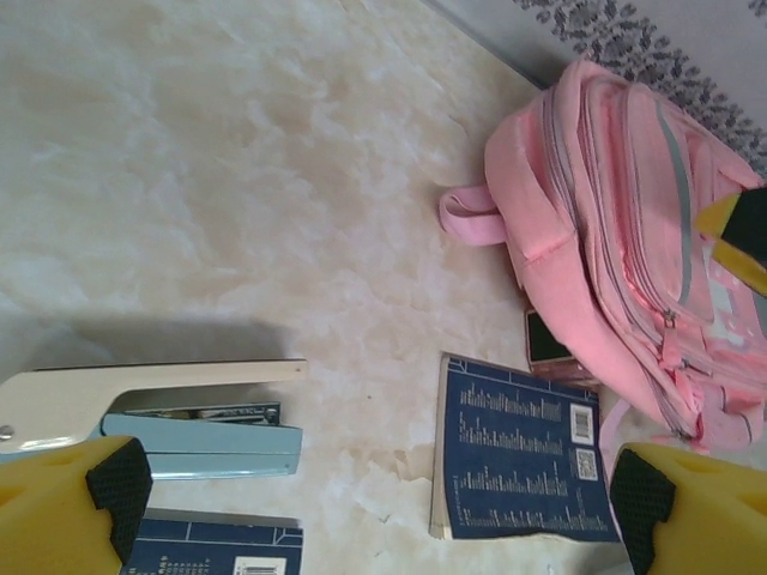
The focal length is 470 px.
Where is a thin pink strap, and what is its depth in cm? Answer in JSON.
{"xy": [470, 216], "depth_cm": 40.2}
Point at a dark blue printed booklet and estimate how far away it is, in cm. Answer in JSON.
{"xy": [518, 458], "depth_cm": 37.8}
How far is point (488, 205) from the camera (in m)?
0.412
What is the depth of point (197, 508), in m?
0.263
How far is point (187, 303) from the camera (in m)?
0.286
